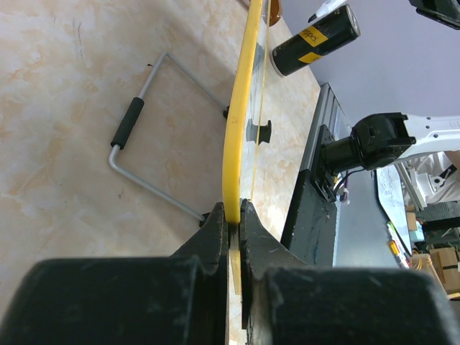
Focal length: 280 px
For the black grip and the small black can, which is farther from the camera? small black can
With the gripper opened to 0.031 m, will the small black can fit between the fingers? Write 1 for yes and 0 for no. 0
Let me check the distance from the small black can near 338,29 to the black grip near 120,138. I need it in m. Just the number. 0.392
